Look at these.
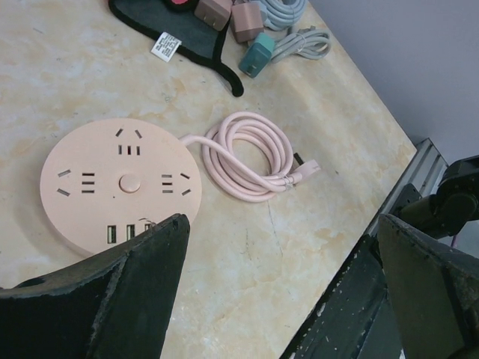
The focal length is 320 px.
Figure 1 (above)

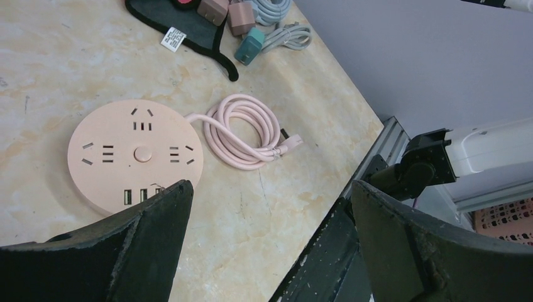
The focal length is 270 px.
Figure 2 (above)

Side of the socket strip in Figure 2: left.
